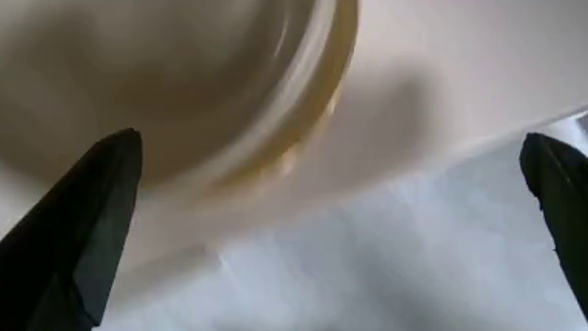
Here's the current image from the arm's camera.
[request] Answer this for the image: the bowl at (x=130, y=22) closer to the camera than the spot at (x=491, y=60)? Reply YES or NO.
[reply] NO.
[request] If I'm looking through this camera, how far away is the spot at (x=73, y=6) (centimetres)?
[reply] Approximately 20.1cm.
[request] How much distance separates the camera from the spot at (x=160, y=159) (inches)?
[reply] It's 7.5in away.
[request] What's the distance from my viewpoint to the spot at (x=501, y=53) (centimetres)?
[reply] 16.0cm, roughly.
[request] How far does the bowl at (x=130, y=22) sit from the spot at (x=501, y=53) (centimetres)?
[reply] Close to 13.9cm.
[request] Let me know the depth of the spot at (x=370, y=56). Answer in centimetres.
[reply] That's 17.2cm.
